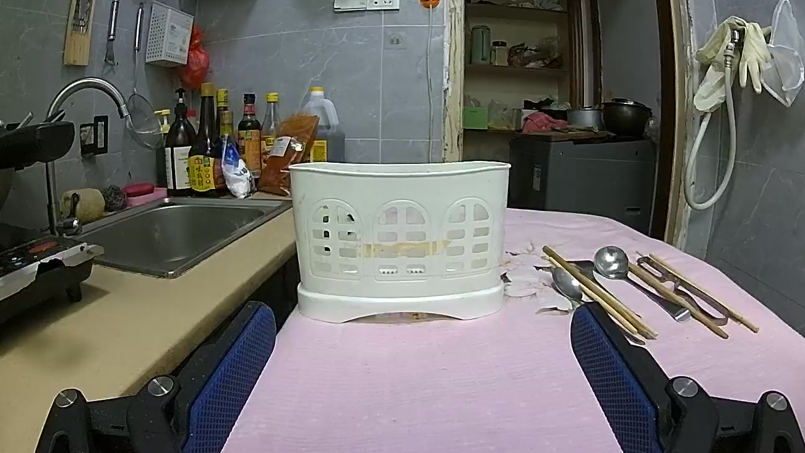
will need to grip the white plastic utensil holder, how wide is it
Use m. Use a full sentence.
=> The real-world width of the white plastic utensil holder is close to 0.118 m.
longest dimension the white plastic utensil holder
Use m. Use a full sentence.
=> At its longest, the white plastic utensil holder measures roughly 0.176 m.
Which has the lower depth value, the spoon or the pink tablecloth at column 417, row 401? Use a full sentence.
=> Comparing the spoon with the pink tablecloth, the nearer to the camera is the pink tablecloth.
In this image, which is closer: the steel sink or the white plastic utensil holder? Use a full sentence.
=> Of the two, the steel sink and the white plastic utensil holder, the one nearest the camera is the white plastic utensil holder.
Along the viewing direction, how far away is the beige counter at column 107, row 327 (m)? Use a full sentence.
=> The distance from the camera to the beige counter is 0.227 m.
